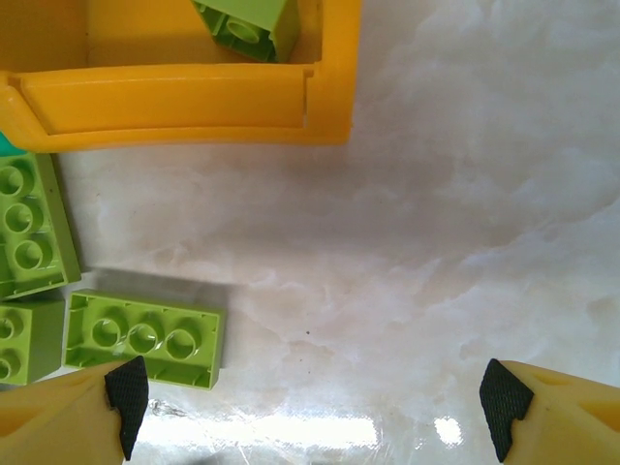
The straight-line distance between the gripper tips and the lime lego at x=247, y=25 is 12.1 cm.
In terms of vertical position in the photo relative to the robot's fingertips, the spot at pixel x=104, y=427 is further down.
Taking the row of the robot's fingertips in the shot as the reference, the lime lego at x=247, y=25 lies above it.
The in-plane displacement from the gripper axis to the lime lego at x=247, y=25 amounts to 2.3 cm left and 8.1 cm up.
